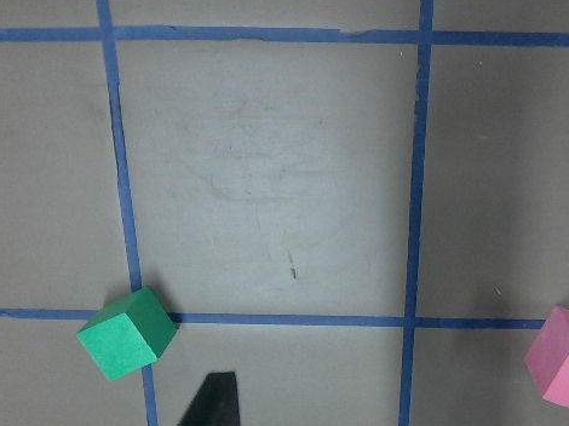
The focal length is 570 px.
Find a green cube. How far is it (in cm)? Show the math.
Pixel: (127, 335)
Opposite edges: (93, 358), (164, 311)
Apparent span = √((164 - 93)² + (358 - 311)²) = 85 px
Actual span ≈ 6.7 cm
Distance from the camera = focal length × actual span / apparent span = 570 × 6.7 / 85 = 44.9 cm
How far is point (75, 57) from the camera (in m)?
0.43
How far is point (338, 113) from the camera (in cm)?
44.1
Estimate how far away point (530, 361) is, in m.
0.50
